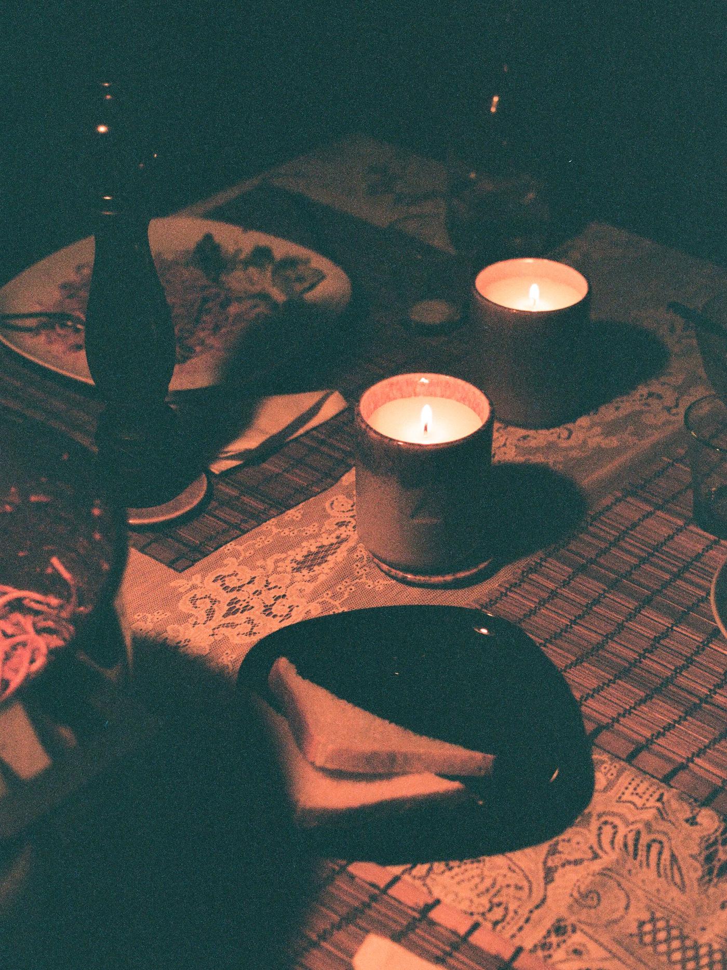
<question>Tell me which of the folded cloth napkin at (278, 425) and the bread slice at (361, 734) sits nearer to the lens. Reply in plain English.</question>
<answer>Of the folded cloth napkin at (278, 425) and the bread slice at (361, 734), nearest the camera position is the bread slice.</answer>
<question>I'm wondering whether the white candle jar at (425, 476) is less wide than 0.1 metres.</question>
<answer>yes</answer>
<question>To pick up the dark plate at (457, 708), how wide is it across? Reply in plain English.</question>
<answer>The true width of the dark plate at (457, 708) is 17.7 centimetres.</answer>
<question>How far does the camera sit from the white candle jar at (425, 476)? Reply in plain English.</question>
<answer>The white candle jar at (425, 476) has a depth from the camera of 85.2 centimetres.</answer>
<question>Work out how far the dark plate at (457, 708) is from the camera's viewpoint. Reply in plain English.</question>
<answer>Seen from the camera, the dark plate at (457, 708) lies at a depth of 80.2 centimetres.</answer>
